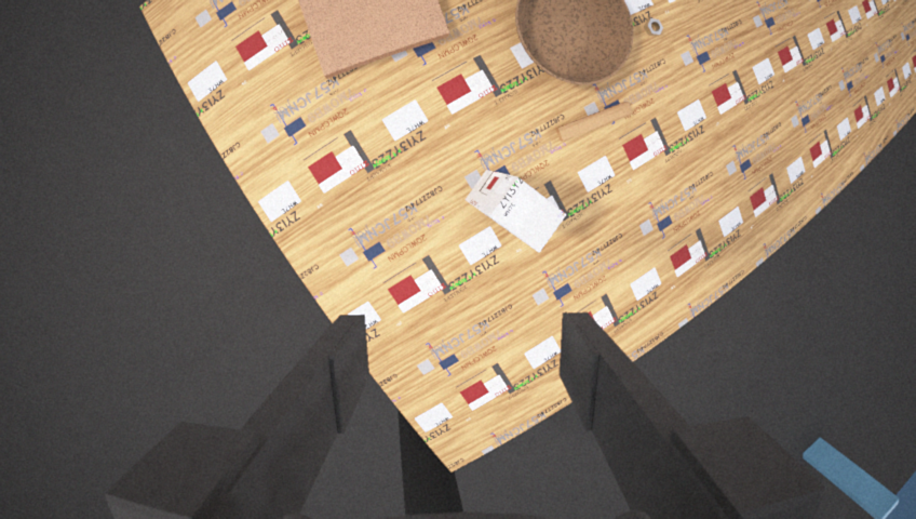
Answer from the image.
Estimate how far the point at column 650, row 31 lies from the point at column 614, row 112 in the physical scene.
0.115m

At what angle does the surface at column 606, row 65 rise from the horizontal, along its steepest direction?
66°

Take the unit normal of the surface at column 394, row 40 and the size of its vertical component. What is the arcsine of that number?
90°

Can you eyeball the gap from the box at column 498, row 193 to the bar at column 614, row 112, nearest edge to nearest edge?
0.075m

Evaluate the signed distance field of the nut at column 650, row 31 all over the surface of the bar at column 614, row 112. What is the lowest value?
0.092m

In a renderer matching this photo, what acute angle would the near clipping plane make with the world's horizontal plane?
16°

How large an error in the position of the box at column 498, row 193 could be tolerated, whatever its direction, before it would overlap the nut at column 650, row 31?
0.253m

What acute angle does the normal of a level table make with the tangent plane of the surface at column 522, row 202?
90°

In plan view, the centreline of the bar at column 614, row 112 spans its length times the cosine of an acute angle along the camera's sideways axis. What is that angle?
23°

